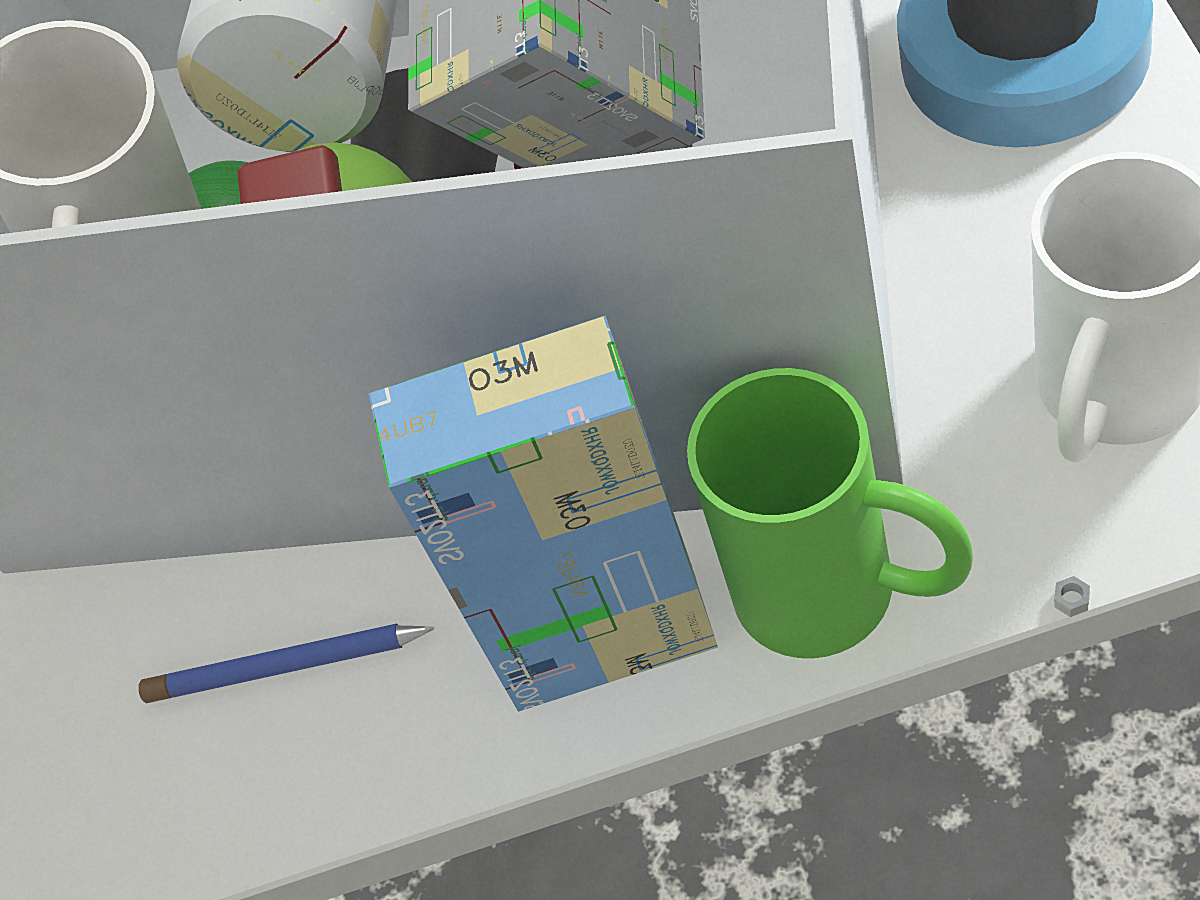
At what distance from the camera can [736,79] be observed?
0.933m

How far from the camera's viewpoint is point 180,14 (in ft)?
3.230

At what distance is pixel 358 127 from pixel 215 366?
5.20 inches

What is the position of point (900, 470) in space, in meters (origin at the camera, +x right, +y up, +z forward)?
(0.121, -0.008, 0.785)

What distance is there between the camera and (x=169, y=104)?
100.4cm

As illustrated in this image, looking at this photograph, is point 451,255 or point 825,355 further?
point 825,355

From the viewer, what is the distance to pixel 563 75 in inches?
27.46

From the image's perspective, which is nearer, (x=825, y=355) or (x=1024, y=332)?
(x=825, y=355)

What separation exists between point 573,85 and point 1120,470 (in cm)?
27.2

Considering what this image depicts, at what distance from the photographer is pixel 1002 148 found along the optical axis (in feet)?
2.893

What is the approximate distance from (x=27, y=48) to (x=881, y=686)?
1.394ft

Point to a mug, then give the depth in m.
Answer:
(820, 549), 0.697 m

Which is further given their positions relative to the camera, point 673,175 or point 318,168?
point 318,168

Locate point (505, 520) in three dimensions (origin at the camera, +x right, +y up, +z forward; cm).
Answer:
(-3.2, -2.4, 66.6)

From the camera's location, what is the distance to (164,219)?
2.165 feet

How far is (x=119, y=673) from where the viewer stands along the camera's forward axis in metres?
0.830

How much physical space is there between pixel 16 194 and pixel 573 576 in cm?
26.5

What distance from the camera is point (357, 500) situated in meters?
0.812

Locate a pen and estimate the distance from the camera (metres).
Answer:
(278, 661), 0.805 metres
